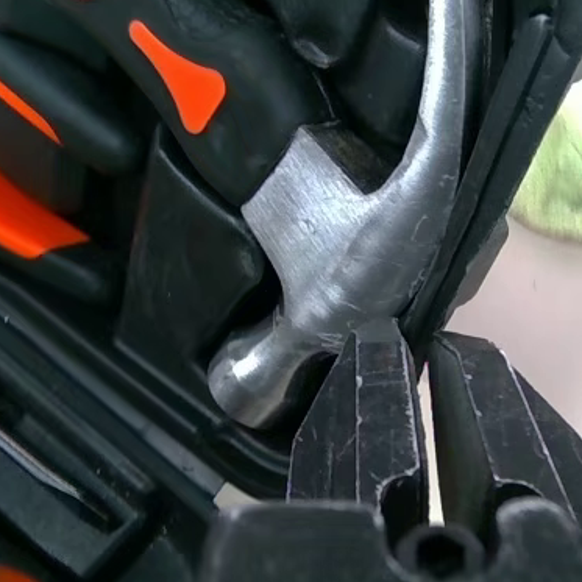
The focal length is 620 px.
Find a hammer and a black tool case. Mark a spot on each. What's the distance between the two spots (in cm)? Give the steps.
Hammer: pixel (350, 244), depth ≈ 10.7 cm
Black tool case: pixel (92, 372), depth ≈ 16.9 cm
Difference in the image plane ≈ 7.8 cm
Depth difference = 16.9 - 10.7 = 6.2 cm
Straight-line distance = √(difference in the image plane² + depth difference²) = √(7.8² + 6.2²) = 10.0 cm
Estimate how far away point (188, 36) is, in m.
0.11
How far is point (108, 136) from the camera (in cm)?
13.8
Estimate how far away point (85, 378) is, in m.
0.17
